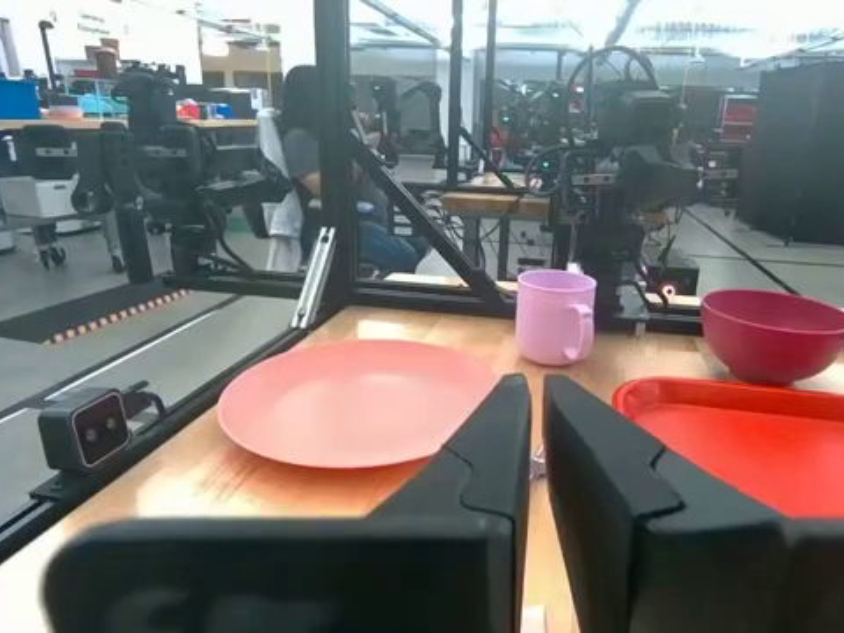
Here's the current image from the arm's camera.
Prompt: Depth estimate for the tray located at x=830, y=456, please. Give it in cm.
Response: 46.5 centimetres

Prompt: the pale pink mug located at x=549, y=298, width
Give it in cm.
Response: 8.1 centimetres

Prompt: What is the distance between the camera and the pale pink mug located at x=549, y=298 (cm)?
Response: 60.5 centimetres

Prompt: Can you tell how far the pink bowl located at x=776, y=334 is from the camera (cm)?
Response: 55.8 centimetres

